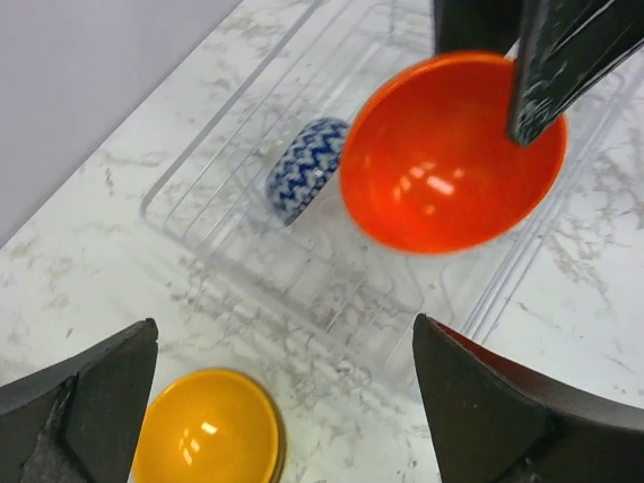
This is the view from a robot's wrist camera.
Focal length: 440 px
If the gripper's fingertips can travel only 48 centimeters, is the dish rack at (243, 232) within reach?
Yes
is the robot hand on the right or left of the blue-white zigzag bowl at (305, 169) in this shot?
Left
